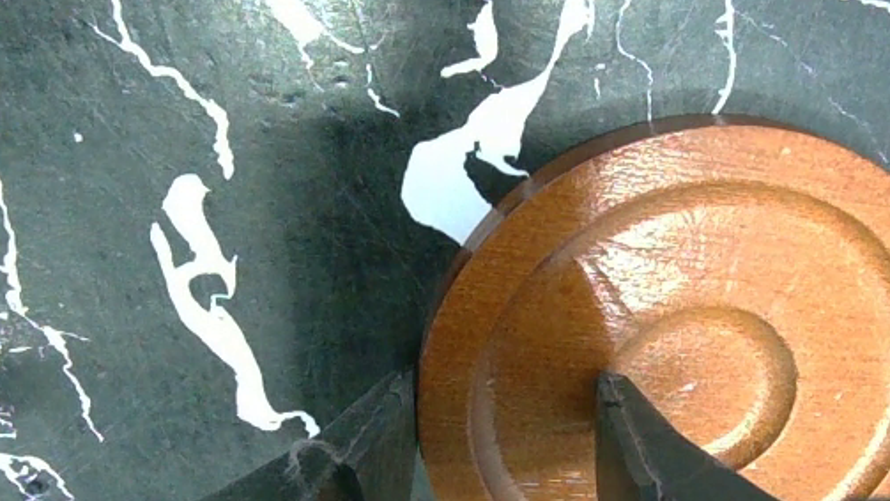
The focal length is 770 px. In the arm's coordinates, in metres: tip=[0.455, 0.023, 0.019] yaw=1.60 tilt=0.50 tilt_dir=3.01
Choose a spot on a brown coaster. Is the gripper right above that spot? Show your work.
Brown coaster: at (712, 257)
Spot straight below the gripper: (504, 390)
Offset right in the picture ≈ 0.038 m
Offset up in the picture ≈ 0.027 m
Picture right, in the arm's axes = (cos(yaw), sin(yaw)) = (cos(1.60), sin(1.60)) = (-0.029, 1.000)
Picture up, in the arm's axes = (-sin(yaw), cos(yaw)) = (-1.000, -0.029)
Move = offset right · picture right + offset up · picture up = 0.038 · (-0.029, 1.000) + 0.027 · (-1.000, -0.029) = (-0.028, 0.037) m
Goal = tip + move = (0.455, 0.023) + (-0.028, 0.037) = (0.427, 0.060) m
Length of the move = √((-0.028)² + 0.037²) = 0.046 m
Lined up (within 0.02 m)? 0.046 ≥ 0.02, so no
